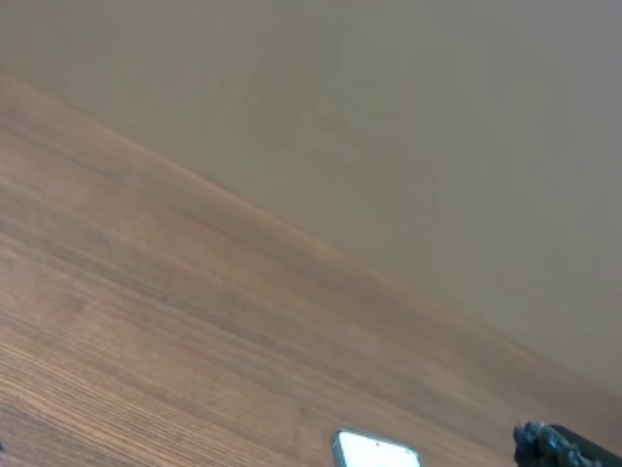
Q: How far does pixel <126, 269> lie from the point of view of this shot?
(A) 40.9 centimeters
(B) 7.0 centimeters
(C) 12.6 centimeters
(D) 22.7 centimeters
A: A
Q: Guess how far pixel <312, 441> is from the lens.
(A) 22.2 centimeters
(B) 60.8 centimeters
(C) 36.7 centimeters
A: C
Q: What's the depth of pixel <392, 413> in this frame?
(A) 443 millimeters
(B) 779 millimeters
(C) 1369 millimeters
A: A
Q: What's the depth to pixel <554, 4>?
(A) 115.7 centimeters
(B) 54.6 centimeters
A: B
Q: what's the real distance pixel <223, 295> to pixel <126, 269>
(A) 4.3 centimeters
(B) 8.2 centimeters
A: B
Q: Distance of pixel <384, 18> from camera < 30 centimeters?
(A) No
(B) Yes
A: A
